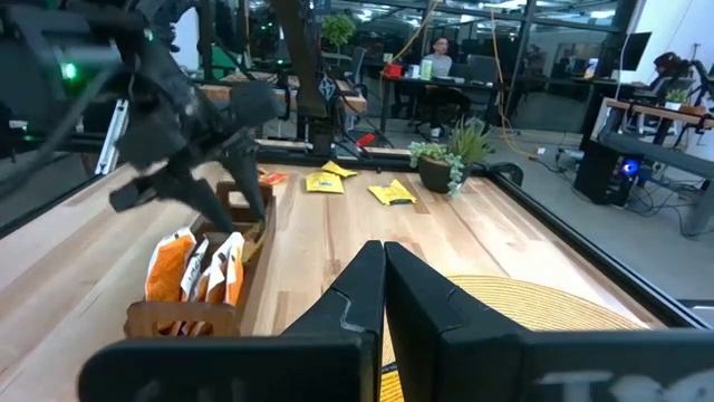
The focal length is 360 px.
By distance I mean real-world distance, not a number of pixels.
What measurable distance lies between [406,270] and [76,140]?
2.830 feet

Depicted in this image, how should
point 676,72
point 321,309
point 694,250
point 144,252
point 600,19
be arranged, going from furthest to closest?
1. point 600,19
2. point 676,72
3. point 694,250
4. point 144,252
5. point 321,309

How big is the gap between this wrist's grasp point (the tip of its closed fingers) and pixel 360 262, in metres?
0.023

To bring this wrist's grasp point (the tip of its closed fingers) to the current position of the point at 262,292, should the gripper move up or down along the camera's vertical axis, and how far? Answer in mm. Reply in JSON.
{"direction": "down", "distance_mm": 76}

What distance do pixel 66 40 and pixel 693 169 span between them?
145.96 inches

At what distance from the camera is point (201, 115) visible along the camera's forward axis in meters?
0.313

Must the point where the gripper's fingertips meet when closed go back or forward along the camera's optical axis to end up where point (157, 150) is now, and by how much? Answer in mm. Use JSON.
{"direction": "forward", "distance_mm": 169}

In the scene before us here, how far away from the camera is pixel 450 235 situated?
529 mm

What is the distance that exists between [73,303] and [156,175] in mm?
139

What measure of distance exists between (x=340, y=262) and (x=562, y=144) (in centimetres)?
493.7

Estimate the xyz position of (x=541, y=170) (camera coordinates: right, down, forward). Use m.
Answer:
(2.069, -0.331, 4.012)

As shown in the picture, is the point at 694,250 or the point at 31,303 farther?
the point at 694,250

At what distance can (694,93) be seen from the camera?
291.3 cm

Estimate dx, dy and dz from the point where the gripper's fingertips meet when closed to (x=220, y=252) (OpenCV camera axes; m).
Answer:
(-0.110, 0.020, 0.158)

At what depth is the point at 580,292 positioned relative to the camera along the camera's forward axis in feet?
1.387

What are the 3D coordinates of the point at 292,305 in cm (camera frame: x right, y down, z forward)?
(-6.1, 10.3, 35.7)

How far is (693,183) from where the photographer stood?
10.425 feet

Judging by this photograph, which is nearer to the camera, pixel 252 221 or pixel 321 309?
pixel 321 309

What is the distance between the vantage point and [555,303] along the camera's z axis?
1.297 ft

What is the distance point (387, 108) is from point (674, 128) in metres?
2.836

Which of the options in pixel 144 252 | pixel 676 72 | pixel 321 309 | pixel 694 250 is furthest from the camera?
pixel 676 72

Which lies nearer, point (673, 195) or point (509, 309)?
point (509, 309)

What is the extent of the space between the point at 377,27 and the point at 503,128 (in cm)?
202.7

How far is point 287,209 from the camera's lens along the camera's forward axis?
1.817ft

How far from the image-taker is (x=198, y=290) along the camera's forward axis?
0.812 ft

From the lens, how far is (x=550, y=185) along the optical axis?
11.666 ft

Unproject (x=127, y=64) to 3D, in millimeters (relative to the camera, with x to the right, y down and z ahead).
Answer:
(-191, -114, 302)
